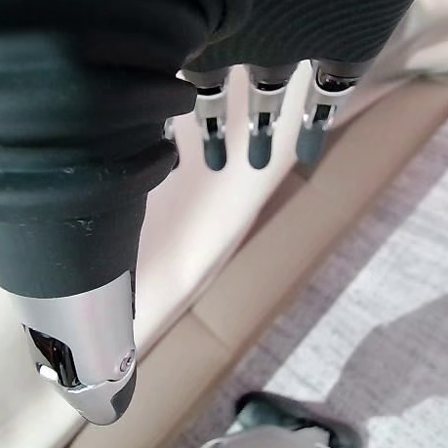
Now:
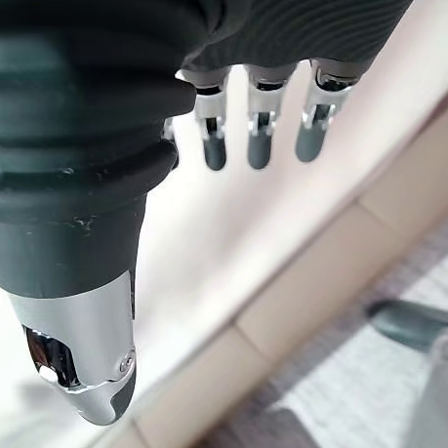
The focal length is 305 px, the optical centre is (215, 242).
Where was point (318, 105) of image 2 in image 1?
on the gripper
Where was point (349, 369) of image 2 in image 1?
out of view
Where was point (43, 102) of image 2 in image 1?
on the gripper
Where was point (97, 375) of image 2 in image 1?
on the gripper
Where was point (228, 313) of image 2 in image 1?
[50, 446]
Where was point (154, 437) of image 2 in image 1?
out of view
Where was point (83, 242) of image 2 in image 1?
on the gripper
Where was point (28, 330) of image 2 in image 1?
on the gripper
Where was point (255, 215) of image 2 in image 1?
hidden
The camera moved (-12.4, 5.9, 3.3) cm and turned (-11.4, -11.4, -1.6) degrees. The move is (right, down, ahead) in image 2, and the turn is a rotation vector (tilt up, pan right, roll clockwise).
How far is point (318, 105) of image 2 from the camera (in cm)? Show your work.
In image 1: it moves with the camera, so can't triangulate
Depth by eye ≈ 15.2 cm
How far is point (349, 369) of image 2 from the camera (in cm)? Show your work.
In image 1: out of view, so can't triangulate
Depth by eye ≈ 52.4 cm
